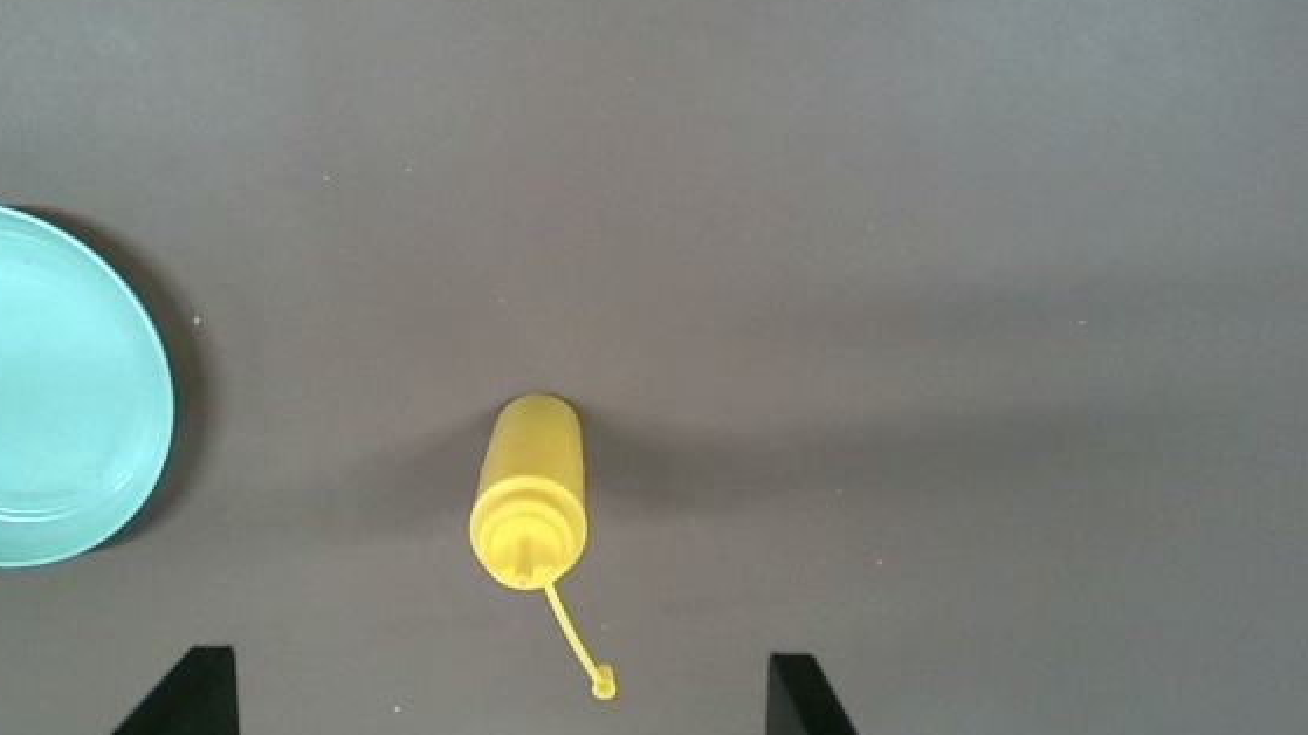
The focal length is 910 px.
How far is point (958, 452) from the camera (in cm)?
50.1
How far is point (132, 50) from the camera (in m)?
0.455
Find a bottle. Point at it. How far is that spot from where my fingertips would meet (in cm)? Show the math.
Where the fingertips would meet: at (510, 672), depth ≈ 16.4 cm
Bottle: at (529, 516), depth ≈ 35.2 cm
Ahead = object depth - fingertip depth = 35.2 - 16.4 = 18.8 cm
Right of the fingertips ≈ -0.5 cm
Down from the fingertips ≈ 0.7 cm
Distance = sqrt(ahead^2 + right^2 + down^2) = sqrt(18.8^2 + (-0.5)^2 + 0.7^2) = 18.8 cm
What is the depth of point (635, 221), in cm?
47.4
